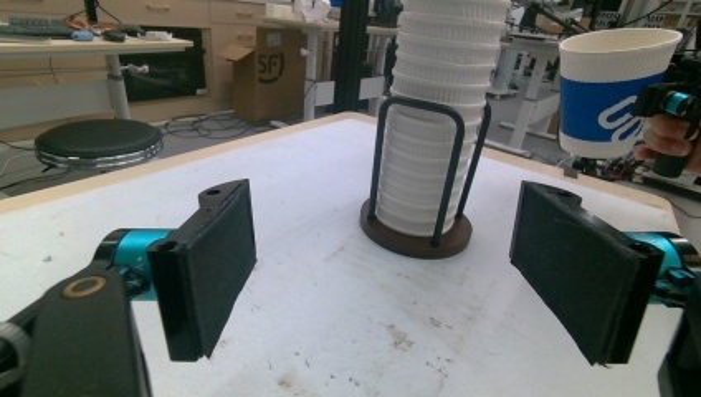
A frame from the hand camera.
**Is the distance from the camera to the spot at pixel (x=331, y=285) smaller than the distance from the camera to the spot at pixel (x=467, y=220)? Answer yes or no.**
yes

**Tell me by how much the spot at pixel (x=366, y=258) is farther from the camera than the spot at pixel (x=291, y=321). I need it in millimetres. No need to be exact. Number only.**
69

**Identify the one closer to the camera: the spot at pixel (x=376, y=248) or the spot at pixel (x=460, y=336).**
spot at pixel (x=460, y=336)

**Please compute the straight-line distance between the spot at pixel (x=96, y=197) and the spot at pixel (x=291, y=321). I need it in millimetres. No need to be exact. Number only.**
249

